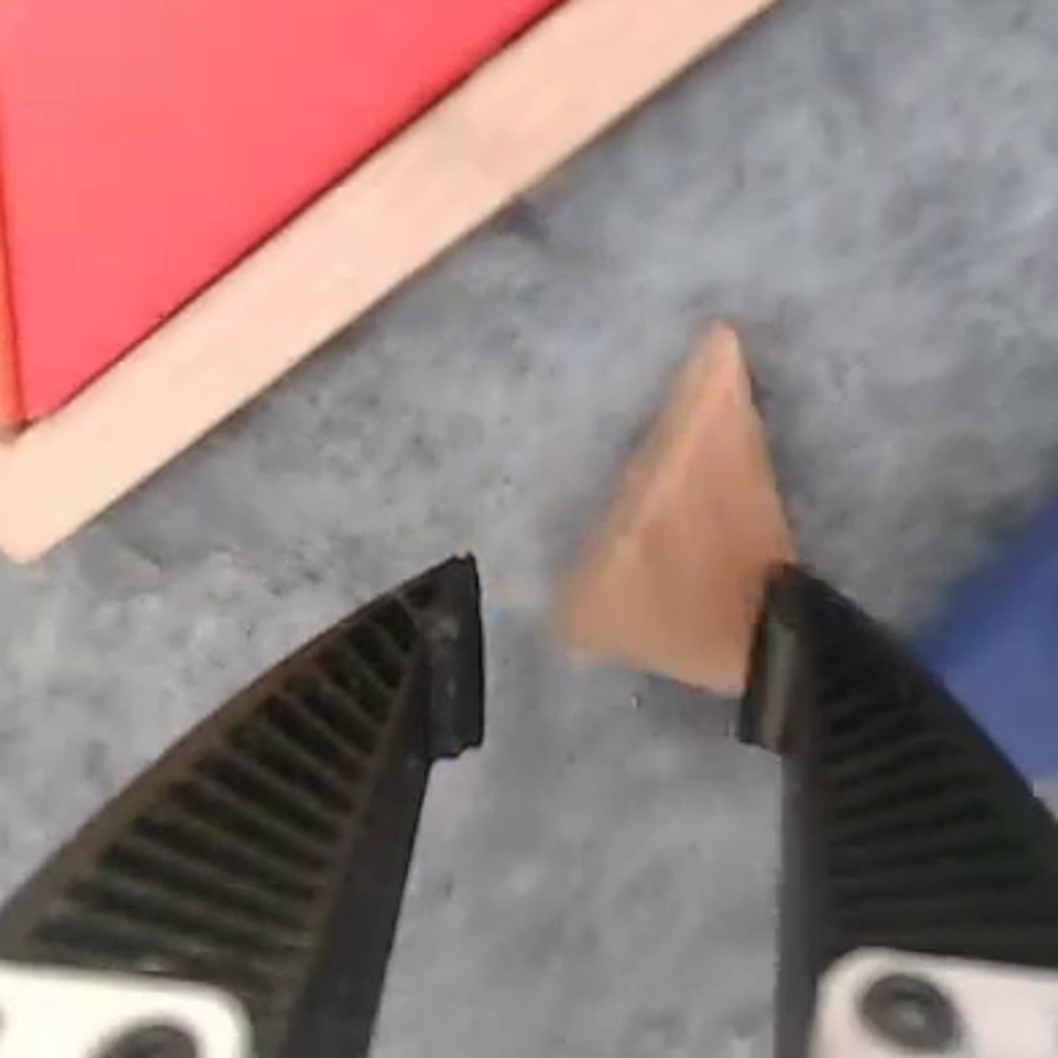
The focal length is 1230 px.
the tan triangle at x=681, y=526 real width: 0.018 m
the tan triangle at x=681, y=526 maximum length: 0.032 m
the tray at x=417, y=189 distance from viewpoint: 0.104 m
